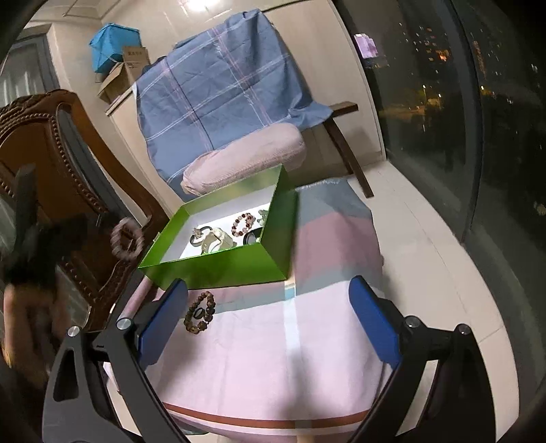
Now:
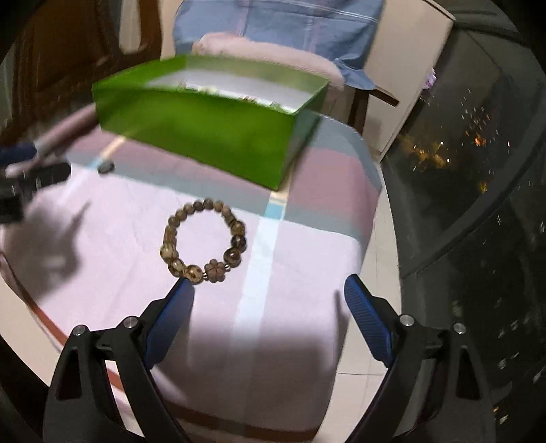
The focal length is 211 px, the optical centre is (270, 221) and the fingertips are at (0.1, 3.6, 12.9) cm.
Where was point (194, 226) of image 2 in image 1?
[247, 325]
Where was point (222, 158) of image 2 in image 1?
[246, 278]
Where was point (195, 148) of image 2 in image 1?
[228, 279]
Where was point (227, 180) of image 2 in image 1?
[256, 289]
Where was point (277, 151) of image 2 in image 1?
[268, 260]
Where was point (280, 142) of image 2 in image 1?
[265, 256]
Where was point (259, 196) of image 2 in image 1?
[278, 289]
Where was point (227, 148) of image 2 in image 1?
[244, 273]
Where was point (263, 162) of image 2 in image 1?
[267, 270]
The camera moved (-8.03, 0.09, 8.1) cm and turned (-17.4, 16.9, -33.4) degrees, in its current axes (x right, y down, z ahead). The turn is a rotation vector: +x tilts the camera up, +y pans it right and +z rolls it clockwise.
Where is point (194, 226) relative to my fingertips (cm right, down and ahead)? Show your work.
Match in image 1: (247, 325)
Lens distortion: too large to triangulate
Depth ≈ 14.8 cm
Right of the camera ≈ -5.6 cm
Down from the camera ≈ 0.4 cm
Offset = (right, down, depth) - fingertips = (-5.6, 0.4, 14.8) - (0.1, 3.6, 12.9) = (-5.7, -3.2, 1.9) cm
Between the fingers? no
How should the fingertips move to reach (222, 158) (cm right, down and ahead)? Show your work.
Match in image 1: (246, 278)
Lens distortion: small
Without the rotation = (246, 278) rotated by (17.4, -16.9, 33.4) degrees = (172, 175)
Shift in x = 172 - 222 = -50 px
Pixels from centre = 172 - 270 = -98 px
Depth = (focal length * move right - pixels from centre * move ahead) / shift = (211 * (-8.03) - (-98) * 8.1) / (-50) = (-1694.33 - (-793.8)) / (-50) = -900.53 / (-50) = 18.0 cm
Right of the camera ≈ -4.3 cm
Down from the camera ≈ -5.7 cm
Offset = (right, down, depth) - fingertips = (-4.3, -5.7, 18.0) - (0.1, 3.6, 12.9) = (-4.4, -9.3, 5.1) cm
Between the fingers? no
